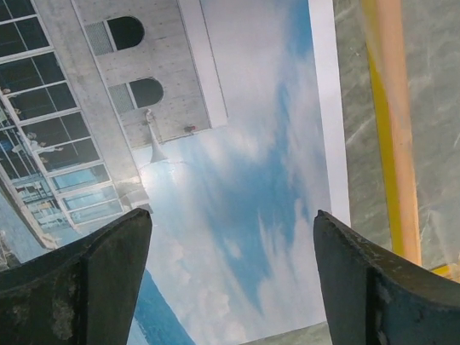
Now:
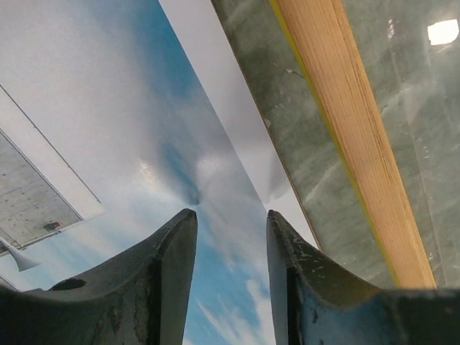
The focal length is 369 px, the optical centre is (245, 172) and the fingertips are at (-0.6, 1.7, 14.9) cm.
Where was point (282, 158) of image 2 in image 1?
[342, 110]
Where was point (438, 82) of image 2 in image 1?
[431, 78]
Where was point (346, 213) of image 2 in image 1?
[367, 158]
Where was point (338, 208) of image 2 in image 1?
[363, 153]
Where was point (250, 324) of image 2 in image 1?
[286, 242]
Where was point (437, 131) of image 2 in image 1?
[426, 110]
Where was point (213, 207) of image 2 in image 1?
[294, 133]
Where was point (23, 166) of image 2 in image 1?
[193, 80]
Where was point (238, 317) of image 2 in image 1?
[280, 232]
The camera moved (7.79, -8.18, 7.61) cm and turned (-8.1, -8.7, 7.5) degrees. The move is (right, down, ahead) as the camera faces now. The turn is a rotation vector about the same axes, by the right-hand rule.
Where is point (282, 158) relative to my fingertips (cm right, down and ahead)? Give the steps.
In image 1: (342, 110)
Lens distortion: small
Without the rotation = (342, 110) rotated by (8.1, 8.7, -7.5) degrees = (396, 32)
Disparity in y = 32 - 158 = -126 px
Pixels from centre = 32 - 172 = -140 px
Depth = (focal length * move down - pixels from centre * move ahead) / disparity = (369 * (-8.18) - (-140) * 7.61) / (-126) = (-3018.42 - (-1065.4)) / (-126) = -1953.02 / (-126) = 15.5 cm
Right of the camera = (x - centre x) * depth / focal length = (282 - 245) * 15.5 / 369 = 1.6 cm
Down from the camera = (y - centre y) * depth / focal length = (158 - 172) * 15.5 / 369 = -0.6 cm
Offset = (right, down, depth) - fingertips = (1.6, -0.6, 15.5) - (-0.6, 1.7, 14.9) = (2.2, -2.3, 0.6) cm
Between the fingers? no
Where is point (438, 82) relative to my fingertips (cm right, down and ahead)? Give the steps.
In image 1: (431, 78)
Lens distortion: small
Without the rotation = (431, 78) rotated by (8.1, 8.7, -7.5) degrees = (501, -24)
Disparity in y = -24 - 82 = -106 px
Pixels from centre = -24 - 172 = -196 px
Depth = (focal length * move down - pixels from centre * move ahead) / disparity = (369 * (-8.18) - (-196) * 7.61) / (-106) = (-3018.42 - (-1491.56)) / (-106) = -1526.86 / (-106) = 14.4 cm
Right of the camera = (x - centre x) * depth / focal length = (438 - 245) * 14.4 / 369 = 7.5 cm
Down from the camera = (y - centre y) * depth / focal length = (82 - 172) * 14.4 / 369 = -3.5 cm
Offset = (right, down, depth) - fingertips = (7.5, -3.5, 14.4) - (-0.6, 1.7, 14.9) = (8.1, -5.2, -0.5) cm
Between the fingers? no
